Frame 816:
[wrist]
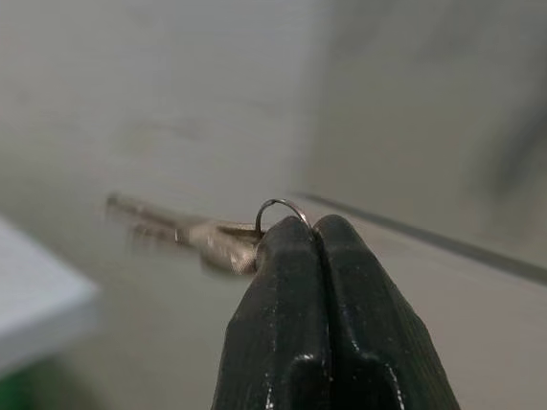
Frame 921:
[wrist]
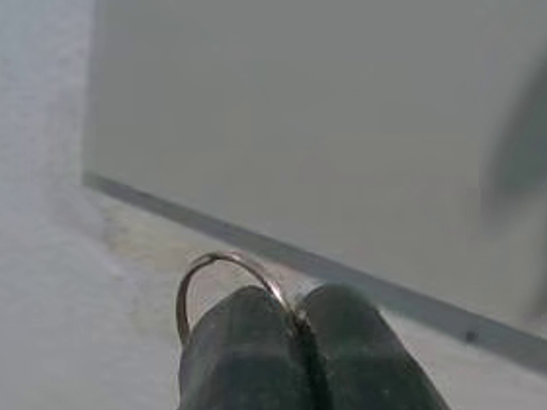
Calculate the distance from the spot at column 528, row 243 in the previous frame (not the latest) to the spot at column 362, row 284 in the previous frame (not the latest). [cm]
21.1 cm.

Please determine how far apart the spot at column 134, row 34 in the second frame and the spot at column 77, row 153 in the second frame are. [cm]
5.2 cm.

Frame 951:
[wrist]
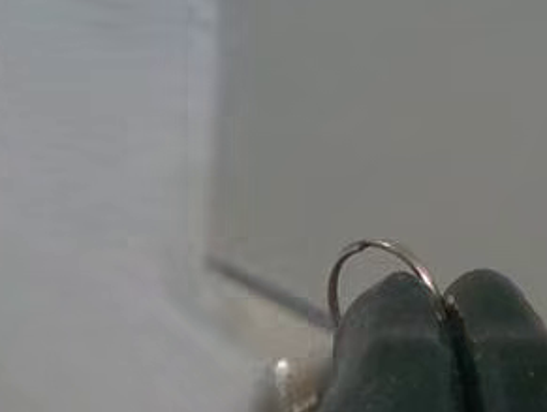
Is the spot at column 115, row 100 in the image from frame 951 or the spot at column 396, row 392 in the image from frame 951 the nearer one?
The spot at column 396, row 392 in the image from frame 951.

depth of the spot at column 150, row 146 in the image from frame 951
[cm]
24.7 cm.

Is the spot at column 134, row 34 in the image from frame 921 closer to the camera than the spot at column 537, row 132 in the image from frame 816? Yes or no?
No.

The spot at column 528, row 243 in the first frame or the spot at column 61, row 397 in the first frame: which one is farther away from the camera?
The spot at column 61, row 397 in the first frame.

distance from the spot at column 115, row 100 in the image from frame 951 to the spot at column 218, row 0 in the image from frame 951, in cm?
5.8 cm.

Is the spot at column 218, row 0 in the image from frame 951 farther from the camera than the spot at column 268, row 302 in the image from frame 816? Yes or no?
Yes.

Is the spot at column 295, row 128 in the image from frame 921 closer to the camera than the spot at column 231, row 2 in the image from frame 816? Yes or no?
Yes.

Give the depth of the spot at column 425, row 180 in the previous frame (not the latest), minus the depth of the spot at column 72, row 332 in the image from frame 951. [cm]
-9.1 cm.

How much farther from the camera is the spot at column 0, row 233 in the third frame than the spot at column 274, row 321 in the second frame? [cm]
24.0 cm.

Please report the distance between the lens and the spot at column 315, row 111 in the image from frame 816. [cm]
29.9 cm.

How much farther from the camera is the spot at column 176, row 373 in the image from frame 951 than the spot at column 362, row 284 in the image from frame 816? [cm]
20.1 cm.

